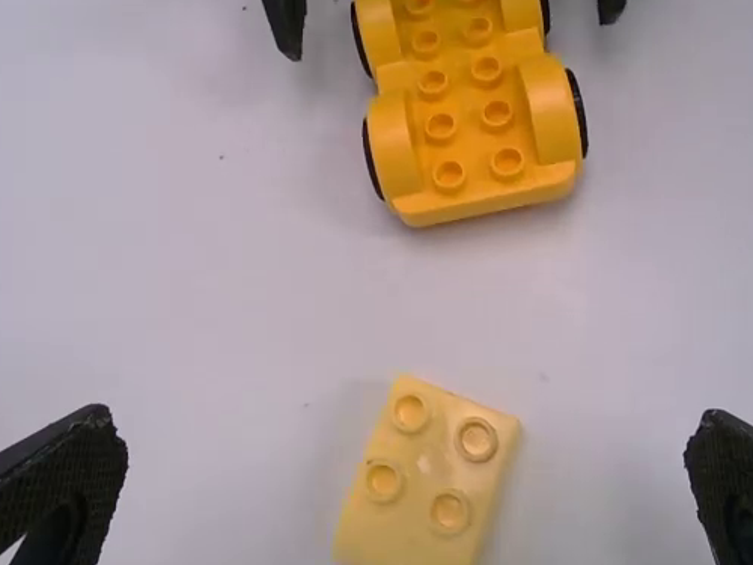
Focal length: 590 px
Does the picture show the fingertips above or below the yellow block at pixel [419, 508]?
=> The fingertips appear above the yellow block at pixel [419, 508] in the picture.
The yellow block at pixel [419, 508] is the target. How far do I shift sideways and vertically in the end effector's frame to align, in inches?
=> It's 0.2in to the right and 1.6in down.
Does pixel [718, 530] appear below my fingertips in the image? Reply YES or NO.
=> YES.
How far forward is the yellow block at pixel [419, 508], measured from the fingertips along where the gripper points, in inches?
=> Looks like 0.8in.
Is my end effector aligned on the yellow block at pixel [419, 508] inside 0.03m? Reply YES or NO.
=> NO
